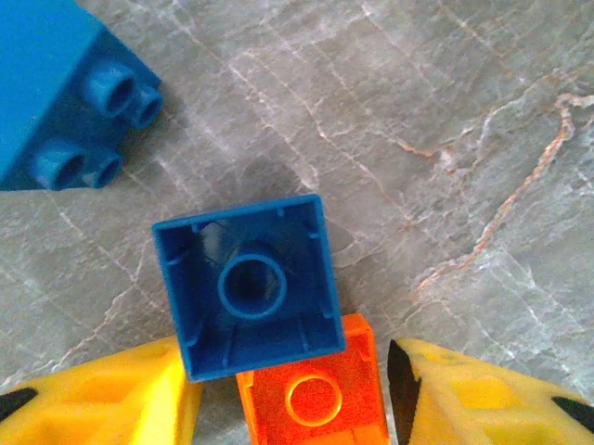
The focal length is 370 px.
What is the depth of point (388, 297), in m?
0.095
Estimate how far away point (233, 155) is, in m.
0.089
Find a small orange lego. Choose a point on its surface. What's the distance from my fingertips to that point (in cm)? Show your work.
Where the fingertips would meet: pixel (297, 358), depth ≈ 9.4 cm
Small orange lego: pixel (320, 400), depth ≈ 8.7 cm
Ahead = object depth − fingertip depth = 8.7 − 9.4 = -0.7 cm
Right of the fingertips ≈ 0.6 cm
Down from the fingertips ≈ 0.8 cm
Distance = √(ahead² + right² + down²) = √((-0.7)² + 0.6² + 0.8²) = 1.2 cm
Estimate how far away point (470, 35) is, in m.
0.089
